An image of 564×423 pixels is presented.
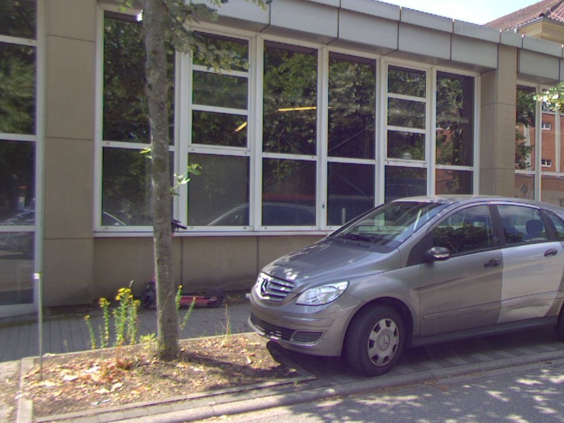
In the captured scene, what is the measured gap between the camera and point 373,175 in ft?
32.3

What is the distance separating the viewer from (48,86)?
24.5 ft

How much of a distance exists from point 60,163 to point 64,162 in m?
0.05

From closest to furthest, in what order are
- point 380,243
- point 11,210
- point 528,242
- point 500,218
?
point 380,243 < point 528,242 < point 500,218 < point 11,210

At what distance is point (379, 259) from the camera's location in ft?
16.3

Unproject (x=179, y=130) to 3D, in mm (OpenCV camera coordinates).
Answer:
(-1485, -1160, 8521)

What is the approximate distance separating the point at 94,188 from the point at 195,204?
1.44 meters

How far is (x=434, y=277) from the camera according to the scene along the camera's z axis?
5.06 meters

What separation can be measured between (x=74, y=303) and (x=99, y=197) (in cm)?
145

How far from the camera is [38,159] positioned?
25.6 ft

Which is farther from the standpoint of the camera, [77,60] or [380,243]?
[77,60]

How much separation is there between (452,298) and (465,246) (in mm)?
895

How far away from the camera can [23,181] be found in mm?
7843

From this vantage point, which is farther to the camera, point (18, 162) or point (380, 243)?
point (18, 162)

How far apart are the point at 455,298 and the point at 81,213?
16.4ft

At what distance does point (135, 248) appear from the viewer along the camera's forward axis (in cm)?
822

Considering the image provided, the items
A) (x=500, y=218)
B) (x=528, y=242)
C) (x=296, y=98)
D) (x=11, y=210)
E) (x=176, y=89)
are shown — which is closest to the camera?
(x=528, y=242)

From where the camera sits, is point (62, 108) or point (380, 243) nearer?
point (380, 243)

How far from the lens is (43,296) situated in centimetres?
747

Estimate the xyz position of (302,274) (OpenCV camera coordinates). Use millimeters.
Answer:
(201, 549, 4952)

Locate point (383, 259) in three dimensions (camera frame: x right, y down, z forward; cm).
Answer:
(94, 43, 497)

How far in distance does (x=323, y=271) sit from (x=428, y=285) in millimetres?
1000

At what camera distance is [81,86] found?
7.61 metres
